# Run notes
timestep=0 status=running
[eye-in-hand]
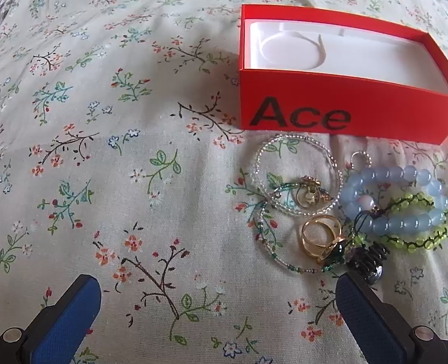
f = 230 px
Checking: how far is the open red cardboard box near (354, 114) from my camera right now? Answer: 17.5 centimetres
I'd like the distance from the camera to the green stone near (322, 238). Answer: 15.9 centimetres
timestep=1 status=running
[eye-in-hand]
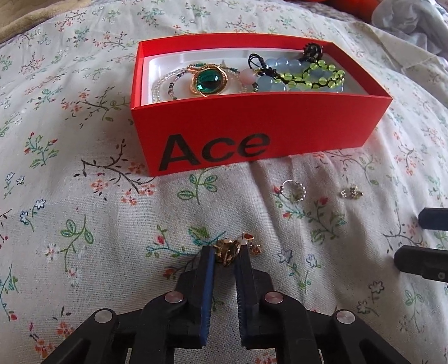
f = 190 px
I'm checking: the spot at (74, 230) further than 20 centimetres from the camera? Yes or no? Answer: No
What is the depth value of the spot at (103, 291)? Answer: 9.8 centimetres
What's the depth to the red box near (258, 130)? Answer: 13.4 centimetres
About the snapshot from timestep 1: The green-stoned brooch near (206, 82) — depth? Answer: 13.5 centimetres
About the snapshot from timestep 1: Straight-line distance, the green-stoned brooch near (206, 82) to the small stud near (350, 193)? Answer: 12.2 centimetres
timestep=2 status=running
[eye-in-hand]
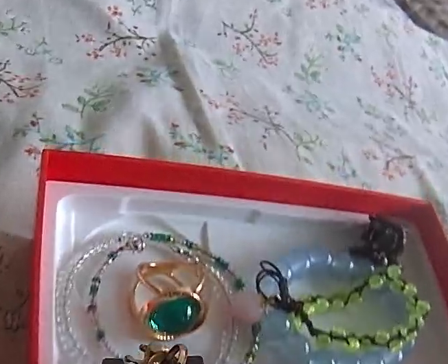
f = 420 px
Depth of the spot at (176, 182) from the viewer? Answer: 19.3 centimetres
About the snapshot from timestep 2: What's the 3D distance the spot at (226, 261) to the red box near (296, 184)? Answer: 4.3 centimetres
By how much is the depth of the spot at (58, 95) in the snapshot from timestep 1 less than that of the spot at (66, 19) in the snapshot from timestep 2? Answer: 15.9 centimetres
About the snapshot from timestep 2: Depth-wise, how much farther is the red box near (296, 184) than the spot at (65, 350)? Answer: 6.1 centimetres
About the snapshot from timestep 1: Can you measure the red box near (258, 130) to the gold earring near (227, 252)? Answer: 7.3 centimetres
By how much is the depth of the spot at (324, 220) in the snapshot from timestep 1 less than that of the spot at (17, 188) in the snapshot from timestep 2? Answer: 7.7 centimetres
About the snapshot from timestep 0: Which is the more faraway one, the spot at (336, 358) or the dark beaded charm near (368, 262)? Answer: The dark beaded charm near (368, 262)
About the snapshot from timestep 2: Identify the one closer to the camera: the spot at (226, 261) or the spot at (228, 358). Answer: The spot at (228, 358)
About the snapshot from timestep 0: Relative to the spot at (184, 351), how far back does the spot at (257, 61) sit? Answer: 6.2 centimetres
